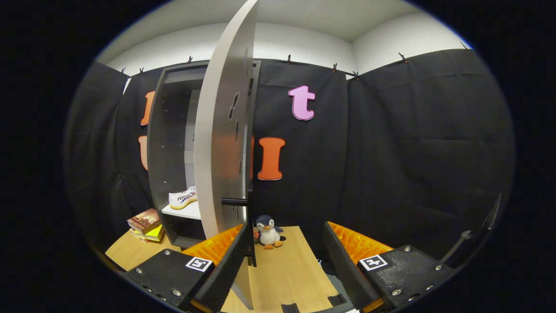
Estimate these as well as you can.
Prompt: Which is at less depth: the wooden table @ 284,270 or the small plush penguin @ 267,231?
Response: The wooden table.

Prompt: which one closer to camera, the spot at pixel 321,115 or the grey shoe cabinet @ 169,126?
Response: The grey shoe cabinet @ 169,126.

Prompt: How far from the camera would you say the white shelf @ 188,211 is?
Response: 47.7 cm.

